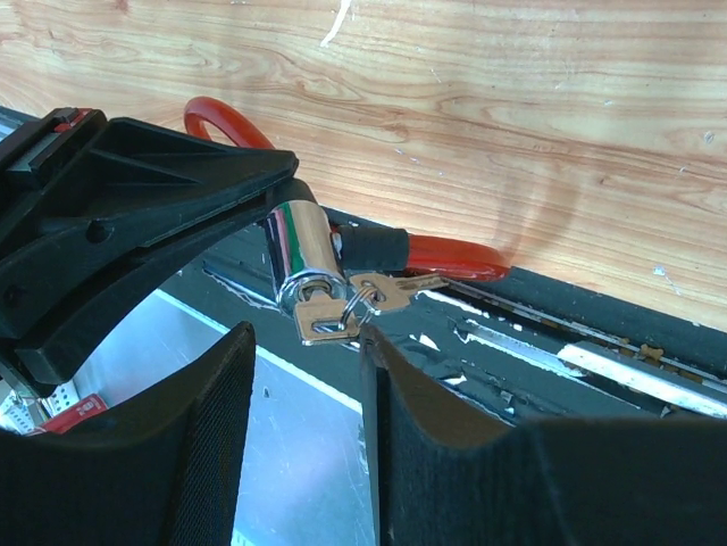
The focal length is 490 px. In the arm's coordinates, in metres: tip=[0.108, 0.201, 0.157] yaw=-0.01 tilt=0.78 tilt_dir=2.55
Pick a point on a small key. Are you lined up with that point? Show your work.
Small key: pixel (398, 289)
Spot straight below the gripper: (309, 334)
Gap right in the picture ≈ 0.009 m
Gap up in the picture ≈ 0.004 m
Picture right, in the arm's axes = (cos(yaw), sin(yaw)) = (cos(-0.01), sin(-0.01)) = (1.000, -0.010)
Picture up, in the arm's axes = (-sin(yaw), cos(yaw)) = (0.010, 1.000)
Move = gap right · picture right + gap up · picture up = 0.009 · (1.000, -0.010) + 0.004 · (0.010, 1.000) = (0.009, 0.004) m
Goal = tip + move = (0.108, 0.201) + (0.009, 0.004) = (0.117, 0.205) m
Distance to move = √(0.009² + 0.004²) = 0.010 m
Lined up (within 0.02 m)? 0.010 < 0.02, so yes
